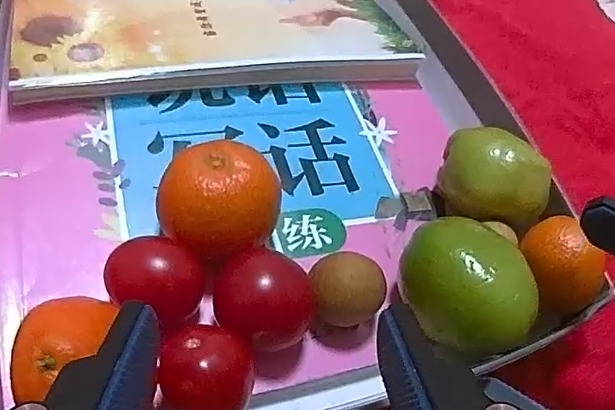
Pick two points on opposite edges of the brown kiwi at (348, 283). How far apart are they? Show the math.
Physical size ≈ 2.5 cm
Edge pixels: (344, 251), (354, 327)
Size in pixels = √((354 - 344)² + (327 - 251)²) = 77 px
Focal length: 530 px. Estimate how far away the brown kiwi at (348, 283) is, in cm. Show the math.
Distance from the camera = focal length · physical size / size in pixels = 530 · 2.5 / 77 = 17.2 cm
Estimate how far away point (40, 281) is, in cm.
16.0
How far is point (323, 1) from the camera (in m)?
0.284
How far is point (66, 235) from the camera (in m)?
0.173
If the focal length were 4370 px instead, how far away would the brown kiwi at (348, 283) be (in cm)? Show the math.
Distance from the camera = focal length · physical size / size in pixels = 4370 · 2.5 / 77 = 141.9 cm
